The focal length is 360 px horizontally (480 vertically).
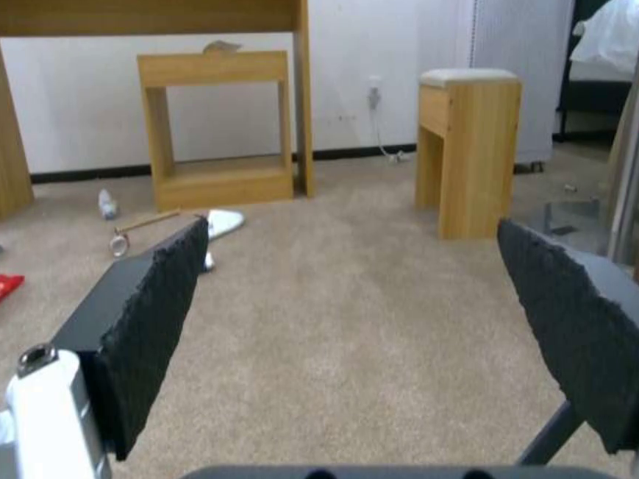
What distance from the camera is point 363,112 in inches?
85.48

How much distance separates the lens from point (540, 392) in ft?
2.06

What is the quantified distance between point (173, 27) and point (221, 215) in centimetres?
81.1

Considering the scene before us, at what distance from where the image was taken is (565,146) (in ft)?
7.68

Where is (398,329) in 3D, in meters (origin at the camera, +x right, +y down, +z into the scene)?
(0.180, 0.152, 0.795)

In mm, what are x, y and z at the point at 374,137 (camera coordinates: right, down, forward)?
(351, -487, 2218)

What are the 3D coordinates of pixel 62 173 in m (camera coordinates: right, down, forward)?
(-1.419, -0.275, 1.944)

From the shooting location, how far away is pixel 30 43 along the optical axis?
1787mm

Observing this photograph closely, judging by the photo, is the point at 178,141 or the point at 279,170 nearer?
the point at 279,170

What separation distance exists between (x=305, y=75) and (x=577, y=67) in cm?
183.5

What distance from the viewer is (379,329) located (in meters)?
0.80

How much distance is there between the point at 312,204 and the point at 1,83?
142.4cm

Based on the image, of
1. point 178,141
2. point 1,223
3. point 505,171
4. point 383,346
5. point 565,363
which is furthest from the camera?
point 178,141

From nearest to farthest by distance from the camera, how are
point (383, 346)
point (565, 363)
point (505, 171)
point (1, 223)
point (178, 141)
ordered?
1. point (565, 363)
2. point (383, 346)
3. point (505, 171)
4. point (1, 223)
5. point (178, 141)

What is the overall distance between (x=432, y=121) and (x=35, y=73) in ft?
6.53

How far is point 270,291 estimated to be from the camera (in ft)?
3.11

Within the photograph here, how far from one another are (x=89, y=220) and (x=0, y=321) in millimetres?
625

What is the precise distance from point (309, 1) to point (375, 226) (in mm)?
1232

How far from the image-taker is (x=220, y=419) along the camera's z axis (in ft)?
1.99

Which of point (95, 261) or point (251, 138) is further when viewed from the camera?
point (251, 138)

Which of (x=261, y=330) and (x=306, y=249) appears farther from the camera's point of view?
(x=306, y=249)

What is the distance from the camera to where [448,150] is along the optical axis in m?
1.09

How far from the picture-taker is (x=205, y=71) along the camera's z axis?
138.9 centimetres
